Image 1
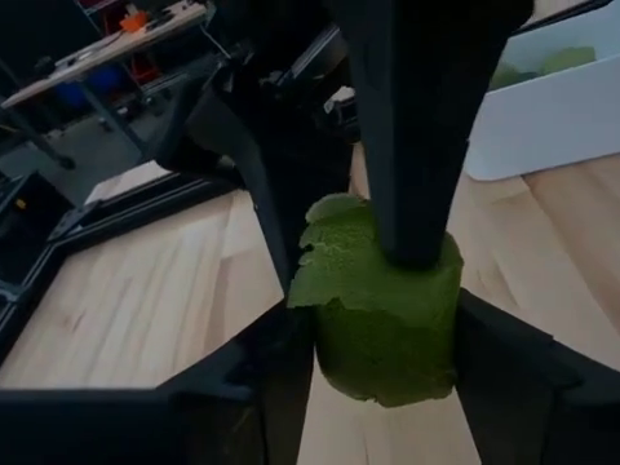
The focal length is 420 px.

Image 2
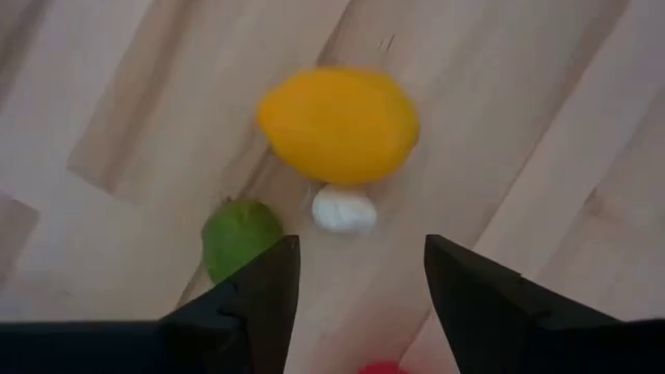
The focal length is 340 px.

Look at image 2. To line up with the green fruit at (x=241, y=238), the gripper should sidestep left.
